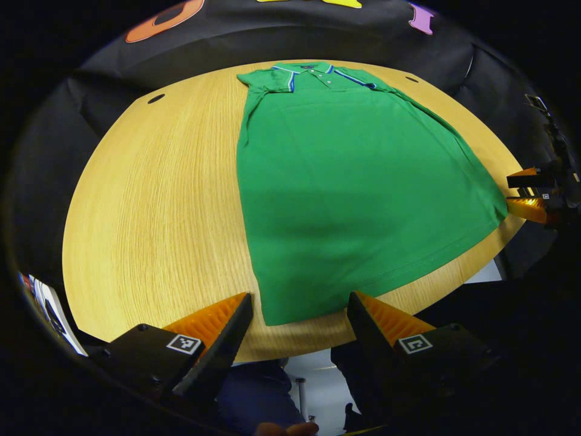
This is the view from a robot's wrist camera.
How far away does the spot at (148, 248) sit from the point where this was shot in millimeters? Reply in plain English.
That's 153 mm.
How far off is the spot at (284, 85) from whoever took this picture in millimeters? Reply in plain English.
The camera is 273 mm from the spot at (284, 85).
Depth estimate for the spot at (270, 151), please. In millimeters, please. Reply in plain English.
The spot at (270, 151) sits about 198 mm away.
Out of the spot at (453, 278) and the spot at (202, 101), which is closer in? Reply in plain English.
I'd say the spot at (453, 278).
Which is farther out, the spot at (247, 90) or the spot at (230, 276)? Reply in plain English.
The spot at (247, 90), by depth.
